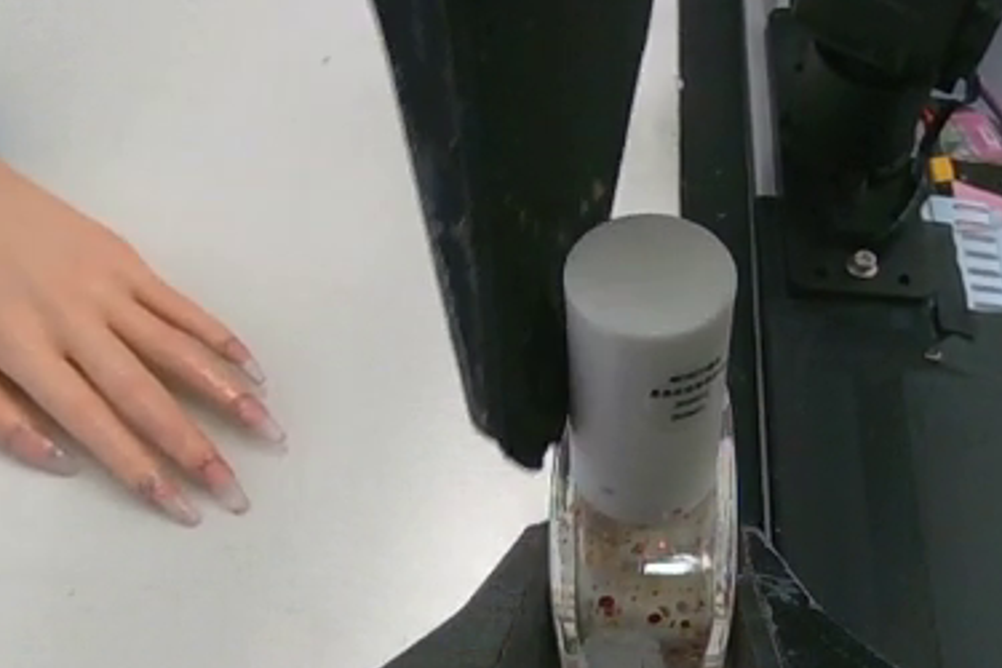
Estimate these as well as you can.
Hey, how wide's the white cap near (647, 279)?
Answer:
approximately 1.4 centimeters
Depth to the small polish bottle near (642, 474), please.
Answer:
approximately 10.6 centimeters
